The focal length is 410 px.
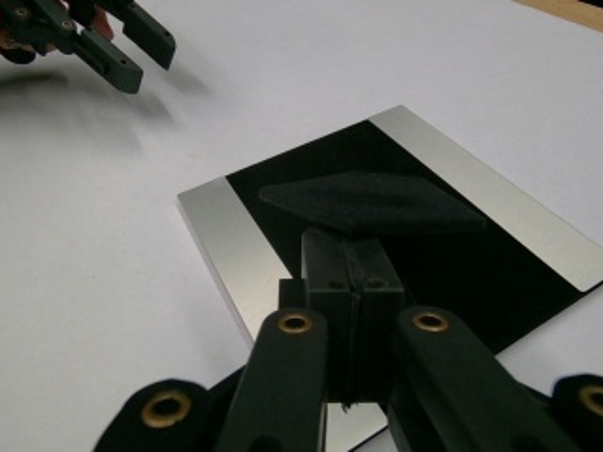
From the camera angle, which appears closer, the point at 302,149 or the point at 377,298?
the point at 377,298

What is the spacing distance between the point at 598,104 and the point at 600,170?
0.232 ft

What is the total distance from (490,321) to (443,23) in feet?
0.95

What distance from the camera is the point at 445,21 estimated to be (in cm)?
36.1

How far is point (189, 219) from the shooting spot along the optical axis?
222 millimetres

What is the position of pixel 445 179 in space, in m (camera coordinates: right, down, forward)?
(0.081, -0.026, 0.231)

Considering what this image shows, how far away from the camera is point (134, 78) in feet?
0.83

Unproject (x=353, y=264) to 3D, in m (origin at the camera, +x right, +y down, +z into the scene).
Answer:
(0.011, 0.008, 0.088)

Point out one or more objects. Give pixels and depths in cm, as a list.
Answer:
- plate (217,234): 21.4 cm

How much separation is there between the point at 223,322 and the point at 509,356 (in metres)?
0.12

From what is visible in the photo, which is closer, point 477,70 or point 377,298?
point 377,298

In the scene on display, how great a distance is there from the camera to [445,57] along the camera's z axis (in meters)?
0.32

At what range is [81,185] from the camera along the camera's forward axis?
0.24 m

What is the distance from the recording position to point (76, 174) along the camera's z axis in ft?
0.83

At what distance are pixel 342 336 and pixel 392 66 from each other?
28.4cm

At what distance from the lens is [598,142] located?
24.7 centimetres

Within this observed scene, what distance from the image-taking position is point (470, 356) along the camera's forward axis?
6.2 centimetres

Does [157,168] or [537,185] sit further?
[157,168]
